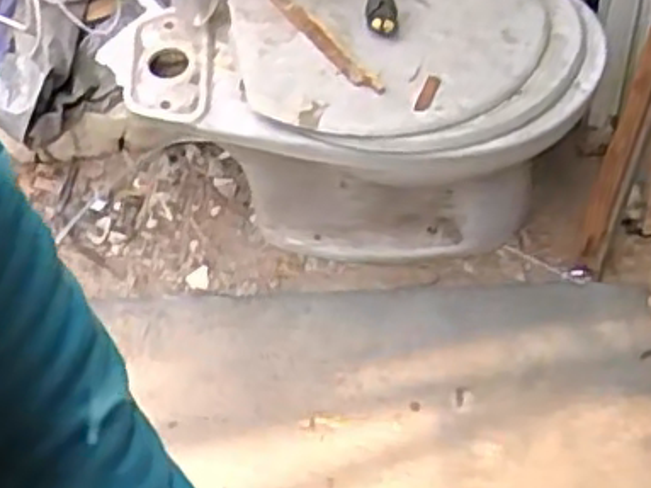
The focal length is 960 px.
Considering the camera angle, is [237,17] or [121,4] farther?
[121,4]

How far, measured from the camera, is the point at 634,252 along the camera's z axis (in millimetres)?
1586

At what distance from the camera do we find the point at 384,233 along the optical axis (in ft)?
4.964

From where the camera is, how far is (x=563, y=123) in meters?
1.213

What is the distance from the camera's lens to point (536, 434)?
135.5 centimetres

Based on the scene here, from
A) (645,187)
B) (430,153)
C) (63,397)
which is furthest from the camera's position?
(645,187)

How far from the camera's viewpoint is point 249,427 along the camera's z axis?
4.344ft

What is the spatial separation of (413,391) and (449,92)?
0.451 m

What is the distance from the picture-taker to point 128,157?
5.327 ft

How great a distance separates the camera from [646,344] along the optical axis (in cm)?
143.6

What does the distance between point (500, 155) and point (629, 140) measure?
25.0cm

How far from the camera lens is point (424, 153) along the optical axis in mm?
1184

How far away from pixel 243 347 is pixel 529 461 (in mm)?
429

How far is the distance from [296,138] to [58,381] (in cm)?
85.0

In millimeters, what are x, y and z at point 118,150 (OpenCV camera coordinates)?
(-354, -159, 1617)

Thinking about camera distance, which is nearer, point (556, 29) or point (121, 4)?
point (556, 29)

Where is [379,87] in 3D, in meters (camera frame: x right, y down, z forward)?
(0.067, -0.193, 1.180)

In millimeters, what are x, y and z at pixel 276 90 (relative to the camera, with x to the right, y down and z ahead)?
(-61, -189, 1176)

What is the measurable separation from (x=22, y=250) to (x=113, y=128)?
124.9 cm

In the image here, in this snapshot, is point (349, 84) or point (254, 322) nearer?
point (349, 84)

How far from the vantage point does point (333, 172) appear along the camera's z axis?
4.782 feet

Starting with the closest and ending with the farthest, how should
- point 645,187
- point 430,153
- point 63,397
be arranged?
point 63,397 → point 430,153 → point 645,187

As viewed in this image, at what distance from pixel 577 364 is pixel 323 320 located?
37.1 centimetres
